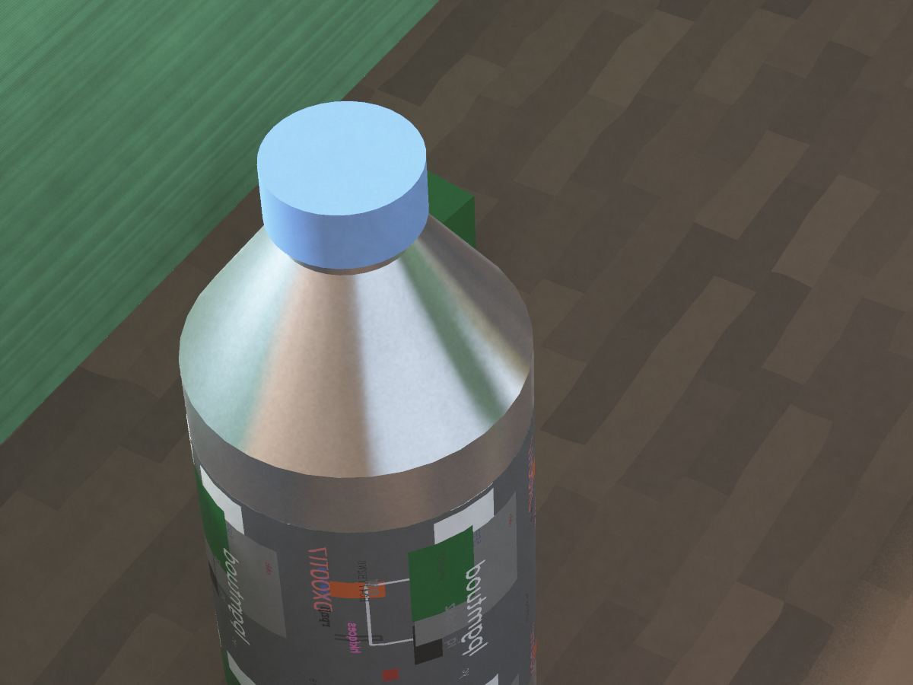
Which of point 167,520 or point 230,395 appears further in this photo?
point 167,520

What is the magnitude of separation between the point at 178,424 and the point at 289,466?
0.160 m

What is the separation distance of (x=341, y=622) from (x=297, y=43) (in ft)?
0.717

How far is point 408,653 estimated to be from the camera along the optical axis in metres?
0.522

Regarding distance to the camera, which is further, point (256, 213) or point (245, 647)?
point (256, 213)

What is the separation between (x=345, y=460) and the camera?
0.482 meters

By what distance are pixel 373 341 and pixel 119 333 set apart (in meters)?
0.196

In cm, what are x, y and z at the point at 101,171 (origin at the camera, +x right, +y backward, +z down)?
(-8.4, -63.0, -4.0)

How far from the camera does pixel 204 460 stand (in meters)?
0.505

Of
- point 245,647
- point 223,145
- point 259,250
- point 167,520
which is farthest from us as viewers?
point 223,145

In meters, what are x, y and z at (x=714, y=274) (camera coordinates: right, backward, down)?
(0.065, -0.671, -0.017)

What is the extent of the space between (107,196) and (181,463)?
6.6 centimetres

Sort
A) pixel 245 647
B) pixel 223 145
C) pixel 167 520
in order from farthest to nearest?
pixel 223 145 → pixel 167 520 → pixel 245 647

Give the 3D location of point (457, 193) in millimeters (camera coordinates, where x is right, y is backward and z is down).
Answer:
(0, -655, -37)

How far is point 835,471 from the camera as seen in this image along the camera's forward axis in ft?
2.048

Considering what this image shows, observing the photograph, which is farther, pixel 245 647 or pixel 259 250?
pixel 245 647

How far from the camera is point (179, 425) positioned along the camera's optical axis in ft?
2.099

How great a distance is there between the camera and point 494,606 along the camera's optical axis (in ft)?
1.732

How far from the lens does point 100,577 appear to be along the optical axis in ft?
1.996

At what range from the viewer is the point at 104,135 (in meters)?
0.625

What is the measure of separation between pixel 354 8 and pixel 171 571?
0.577 ft

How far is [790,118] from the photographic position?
0.710 m

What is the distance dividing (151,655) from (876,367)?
189 mm
